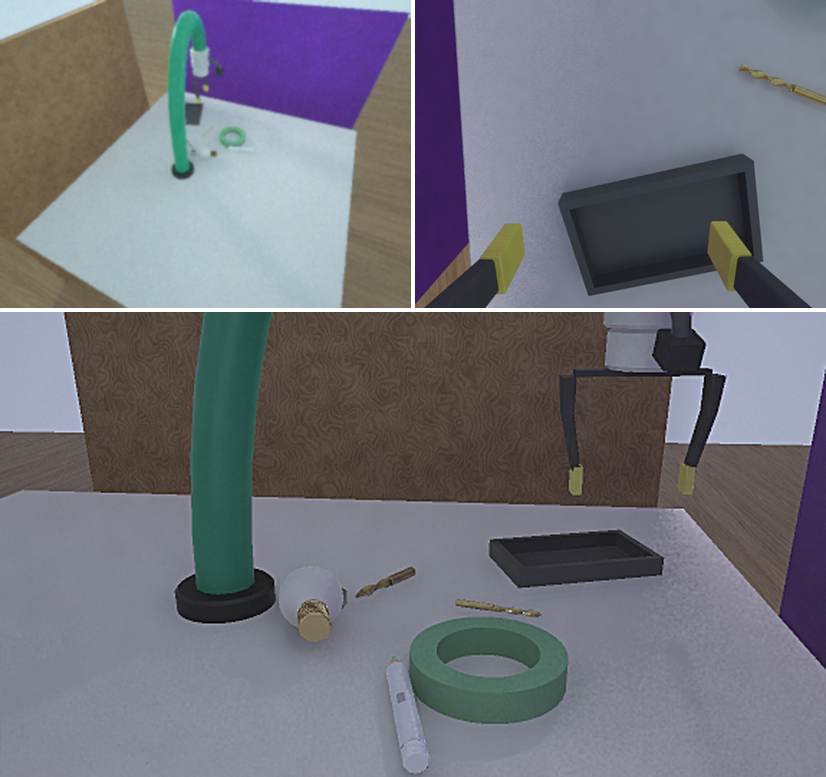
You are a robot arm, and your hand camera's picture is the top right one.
Relative to the camera, the tray at <660, 222> is deeper than the spot at <565, 85> by 1.3 inches.
The camera sees the spot at <552, 128> at a depth of 8.6 inches.
Relative to the camera, the spot at <812, 23> sits at a depth of 7.8 inches.
In camera coordinates, the spot at <459, 212> has a depth of 20.4 inches.
The 3D distance between the spot at <552, 128> and the tray at <660, 222> comes to 4.8 inches.
The segment joining the spot at <565, 85> and the spot at <459, 212> has a length of 17.2 inches.
